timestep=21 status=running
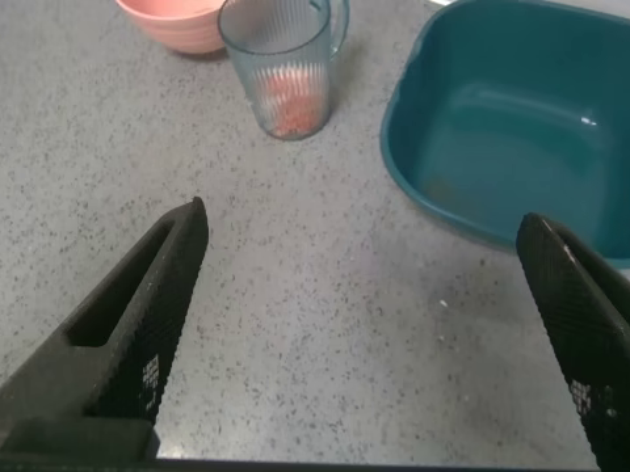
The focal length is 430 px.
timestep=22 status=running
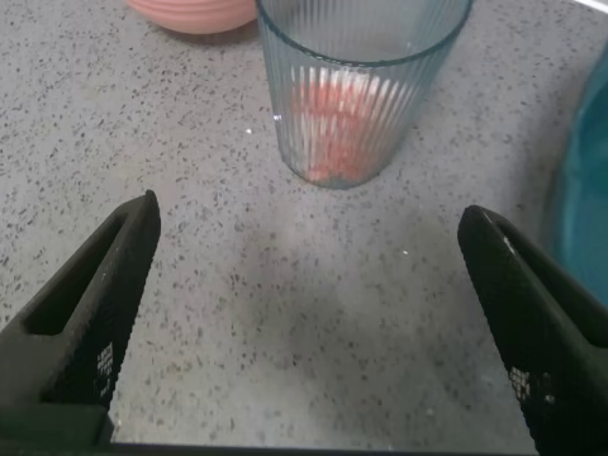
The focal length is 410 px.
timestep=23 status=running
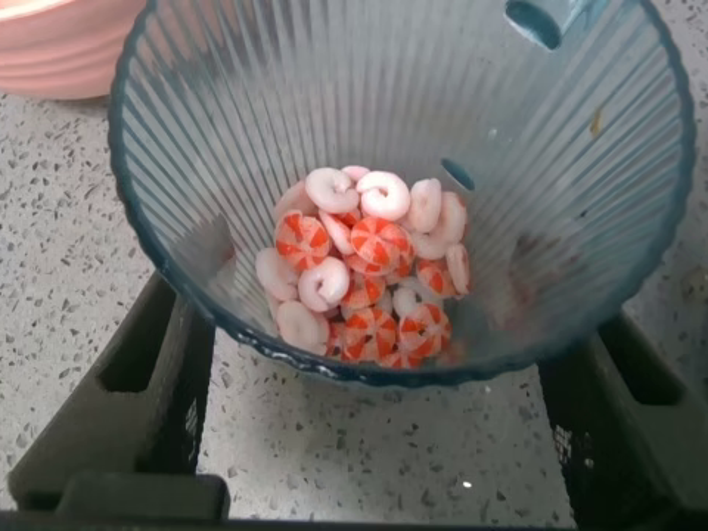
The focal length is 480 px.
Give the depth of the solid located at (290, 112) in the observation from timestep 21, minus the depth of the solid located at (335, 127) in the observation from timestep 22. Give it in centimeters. 17.2cm.
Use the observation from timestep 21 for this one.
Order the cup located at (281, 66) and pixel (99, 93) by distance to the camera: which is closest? The cup located at (281, 66).
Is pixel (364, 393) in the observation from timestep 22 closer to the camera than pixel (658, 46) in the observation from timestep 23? No.
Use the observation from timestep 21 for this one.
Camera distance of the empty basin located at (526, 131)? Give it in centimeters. 37.2cm.
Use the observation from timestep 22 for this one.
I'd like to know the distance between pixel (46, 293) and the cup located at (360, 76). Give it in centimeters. 12.1cm.
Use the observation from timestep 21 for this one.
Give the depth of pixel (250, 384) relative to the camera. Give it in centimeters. 30.6cm.
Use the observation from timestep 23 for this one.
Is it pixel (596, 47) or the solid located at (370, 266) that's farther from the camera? The solid located at (370, 266).
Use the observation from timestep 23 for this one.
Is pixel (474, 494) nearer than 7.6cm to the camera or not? No.
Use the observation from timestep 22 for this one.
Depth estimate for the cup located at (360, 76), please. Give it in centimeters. 14.9cm.
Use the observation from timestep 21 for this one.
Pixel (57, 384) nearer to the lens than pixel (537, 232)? Yes.
